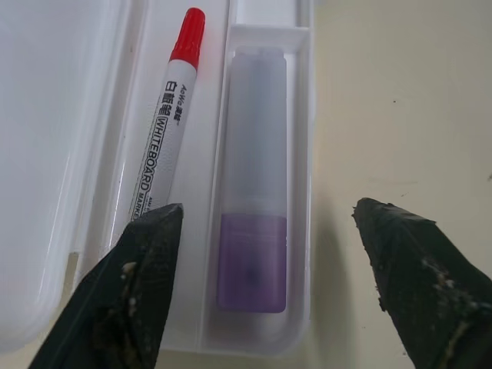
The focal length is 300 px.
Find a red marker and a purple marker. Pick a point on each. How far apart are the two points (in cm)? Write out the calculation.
Red marker: at (164, 126), depth ~ 13.0 cm
Purple marker: at (252, 176), depth ~ 12.2 cm
Difference in the image plane ~ 4.4 cm
Depth difference = 13.0 - 12.2 = 0.8 cm
Total distance = sqrt(difference in the image plane**2 + depth difference**2) = sqrt(4.4**2 + 0.8**2) = 4.5 cm
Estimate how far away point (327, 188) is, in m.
0.131
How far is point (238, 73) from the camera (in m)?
0.137
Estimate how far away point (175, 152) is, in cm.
13.1
